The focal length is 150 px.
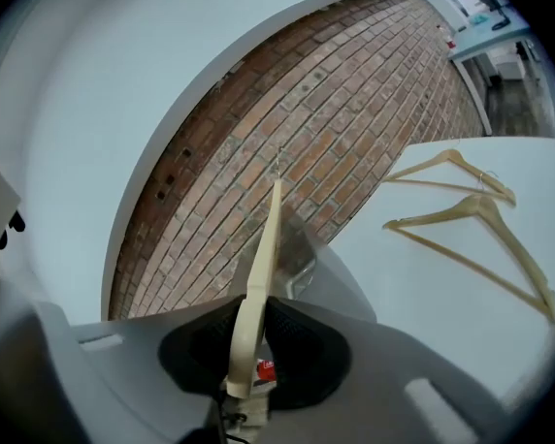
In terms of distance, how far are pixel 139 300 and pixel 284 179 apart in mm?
1115

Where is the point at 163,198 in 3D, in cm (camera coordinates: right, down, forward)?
(-45.7, -9.9, 48.8)

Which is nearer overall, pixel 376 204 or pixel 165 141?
pixel 165 141

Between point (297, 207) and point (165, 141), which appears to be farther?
point (297, 207)

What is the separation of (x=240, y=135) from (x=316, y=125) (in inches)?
10.39

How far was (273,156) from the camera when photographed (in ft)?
1.553

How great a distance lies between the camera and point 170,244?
0.540m

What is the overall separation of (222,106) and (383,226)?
671mm

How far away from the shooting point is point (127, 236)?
52.0cm

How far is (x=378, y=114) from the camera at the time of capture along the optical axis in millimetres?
439

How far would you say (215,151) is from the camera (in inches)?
18.03

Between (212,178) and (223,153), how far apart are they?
0.323 feet

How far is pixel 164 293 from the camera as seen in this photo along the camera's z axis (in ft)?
1.999

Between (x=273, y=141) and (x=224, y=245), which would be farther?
(x=224, y=245)

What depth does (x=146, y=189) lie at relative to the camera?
18.41 inches

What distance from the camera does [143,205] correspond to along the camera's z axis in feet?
1.590

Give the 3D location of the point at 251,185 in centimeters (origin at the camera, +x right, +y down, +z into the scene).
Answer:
(-8.8, -12.7, 49.6)
